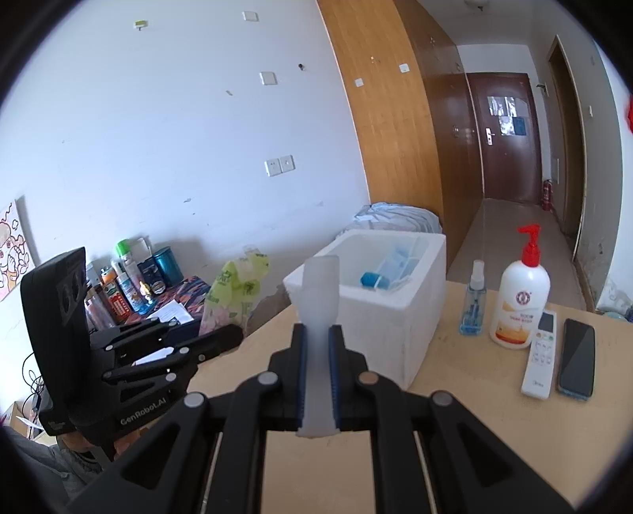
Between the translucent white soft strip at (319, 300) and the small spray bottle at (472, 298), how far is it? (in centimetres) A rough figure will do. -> 30
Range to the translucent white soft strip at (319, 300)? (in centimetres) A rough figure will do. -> 13
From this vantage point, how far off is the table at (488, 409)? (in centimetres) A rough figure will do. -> 22
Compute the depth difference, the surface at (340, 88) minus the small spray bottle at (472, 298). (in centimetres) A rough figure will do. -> 106
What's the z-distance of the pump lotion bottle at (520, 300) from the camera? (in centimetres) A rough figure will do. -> 24
